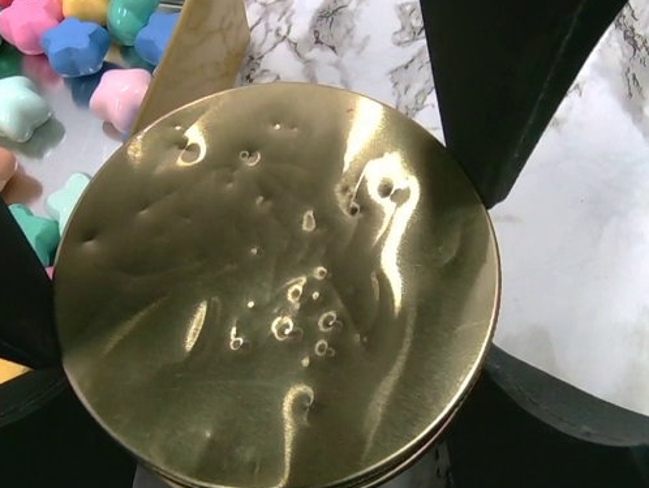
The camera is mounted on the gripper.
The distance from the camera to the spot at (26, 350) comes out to 8 cm.
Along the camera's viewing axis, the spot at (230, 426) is 8 cm out.
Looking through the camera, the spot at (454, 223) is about 9 cm away.
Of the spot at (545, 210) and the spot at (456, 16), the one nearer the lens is the spot at (456, 16).
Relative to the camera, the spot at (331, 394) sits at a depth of 8 cm.
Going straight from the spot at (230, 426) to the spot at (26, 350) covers 3 cm.
